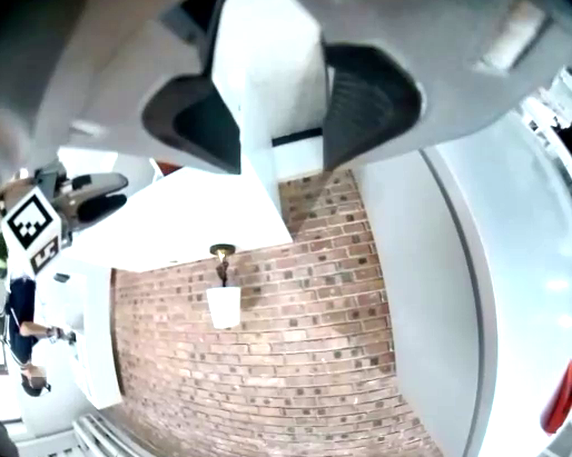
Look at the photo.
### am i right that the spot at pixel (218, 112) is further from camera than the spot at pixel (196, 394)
no

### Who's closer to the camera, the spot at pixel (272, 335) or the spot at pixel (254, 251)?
the spot at pixel (272, 335)

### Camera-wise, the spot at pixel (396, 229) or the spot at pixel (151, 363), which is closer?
the spot at pixel (396, 229)

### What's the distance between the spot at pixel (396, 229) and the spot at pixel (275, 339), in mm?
687 millimetres

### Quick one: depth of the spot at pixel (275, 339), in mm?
679 millimetres

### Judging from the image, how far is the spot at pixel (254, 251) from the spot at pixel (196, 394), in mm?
939 millimetres

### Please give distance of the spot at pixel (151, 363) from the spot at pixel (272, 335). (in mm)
979 millimetres

